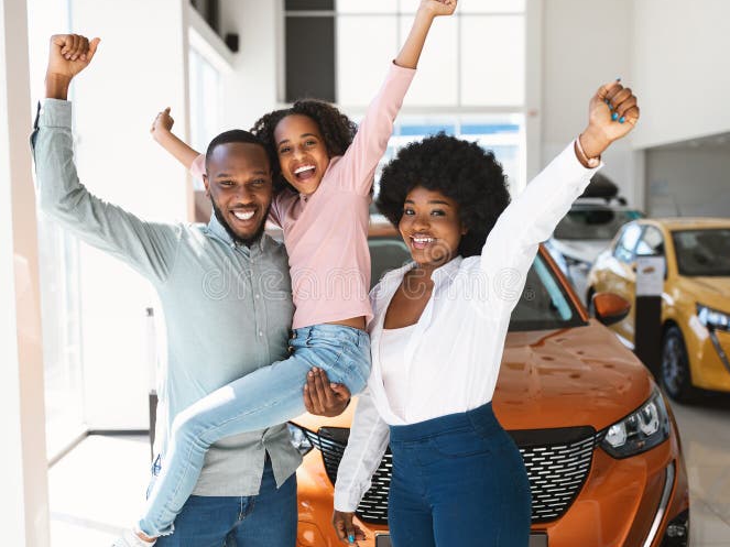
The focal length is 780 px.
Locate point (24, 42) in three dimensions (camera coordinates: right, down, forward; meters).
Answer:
(-0.79, -0.54, 1.81)

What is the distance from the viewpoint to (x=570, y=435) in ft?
8.43

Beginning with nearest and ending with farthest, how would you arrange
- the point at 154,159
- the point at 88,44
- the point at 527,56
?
the point at 88,44
the point at 154,159
the point at 527,56

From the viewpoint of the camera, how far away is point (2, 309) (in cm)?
168

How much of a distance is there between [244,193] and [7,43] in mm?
597

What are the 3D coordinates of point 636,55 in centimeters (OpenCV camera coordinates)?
(631, -506, 1795)

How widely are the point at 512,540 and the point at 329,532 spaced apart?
940mm

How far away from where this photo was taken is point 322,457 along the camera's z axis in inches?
103

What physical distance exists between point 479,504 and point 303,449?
1067mm

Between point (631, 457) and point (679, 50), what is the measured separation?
14.4 metres

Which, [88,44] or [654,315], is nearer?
[88,44]

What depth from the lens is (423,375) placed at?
1.78 metres

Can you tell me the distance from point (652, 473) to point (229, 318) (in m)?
1.62

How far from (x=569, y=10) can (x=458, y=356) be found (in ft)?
59.8

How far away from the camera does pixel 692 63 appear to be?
14.4 metres

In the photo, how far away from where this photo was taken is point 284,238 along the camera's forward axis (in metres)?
2.18

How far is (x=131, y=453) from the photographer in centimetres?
512

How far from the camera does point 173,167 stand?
213 inches

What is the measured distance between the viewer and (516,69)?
1828 cm

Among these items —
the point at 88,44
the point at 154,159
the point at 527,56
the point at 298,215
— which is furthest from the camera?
the point at 527,56

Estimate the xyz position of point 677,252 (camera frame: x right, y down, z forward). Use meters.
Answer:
(2.66, -0.18, 6.59)

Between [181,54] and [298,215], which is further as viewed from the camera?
[181,54]

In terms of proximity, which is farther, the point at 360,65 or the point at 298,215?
the point at 360,65
